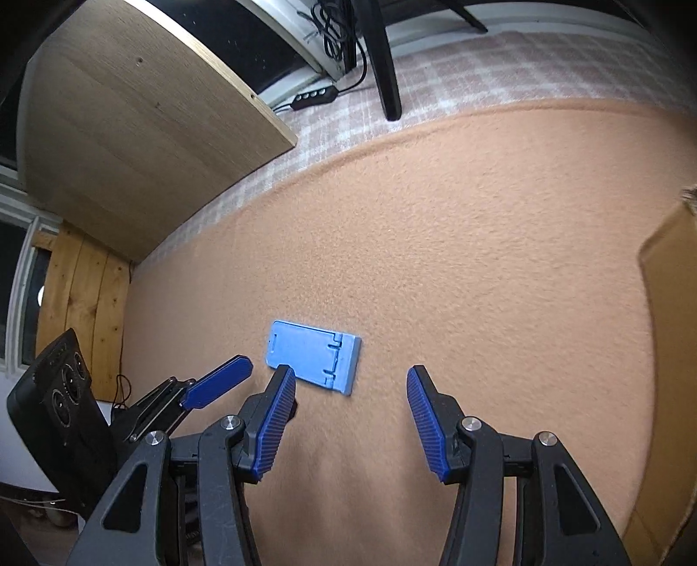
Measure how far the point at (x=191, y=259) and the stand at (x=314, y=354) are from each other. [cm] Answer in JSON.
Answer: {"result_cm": 25.7}
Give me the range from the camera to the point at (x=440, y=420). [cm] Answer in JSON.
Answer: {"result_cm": 7.8}
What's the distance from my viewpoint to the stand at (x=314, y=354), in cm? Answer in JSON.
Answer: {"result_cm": 17.1}
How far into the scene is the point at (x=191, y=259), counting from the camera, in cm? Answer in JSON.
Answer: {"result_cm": 31.6}
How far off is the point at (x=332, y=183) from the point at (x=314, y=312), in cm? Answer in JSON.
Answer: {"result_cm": 10.4}
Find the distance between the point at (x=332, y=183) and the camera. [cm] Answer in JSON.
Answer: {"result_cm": 20.3}
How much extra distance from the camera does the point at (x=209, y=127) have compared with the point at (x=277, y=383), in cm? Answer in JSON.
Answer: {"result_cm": 11.7}
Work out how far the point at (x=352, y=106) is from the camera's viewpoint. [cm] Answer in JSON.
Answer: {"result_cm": 22.0}
